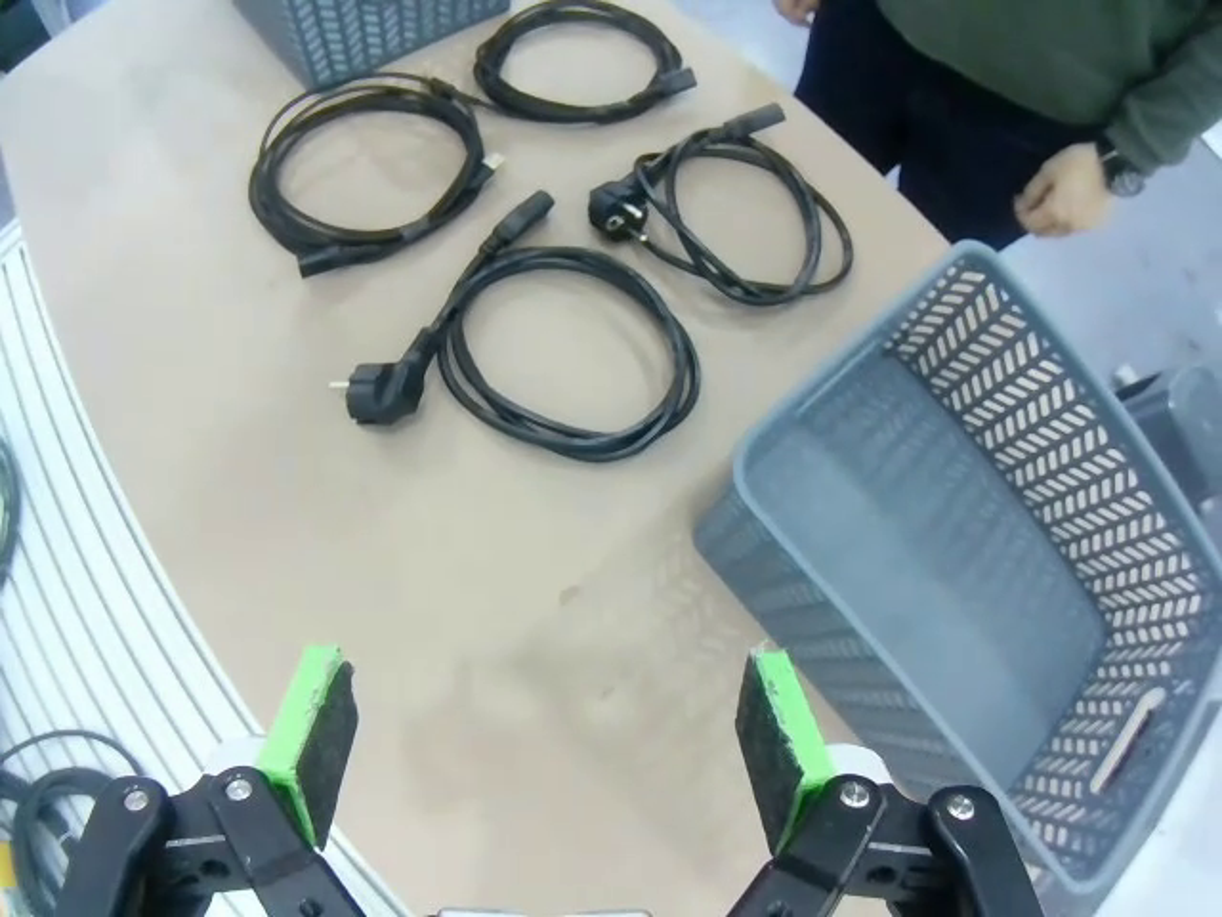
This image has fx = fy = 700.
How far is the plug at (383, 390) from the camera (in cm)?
40.5
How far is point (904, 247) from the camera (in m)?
0.49
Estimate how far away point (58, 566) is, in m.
0.35
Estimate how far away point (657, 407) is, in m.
0.41
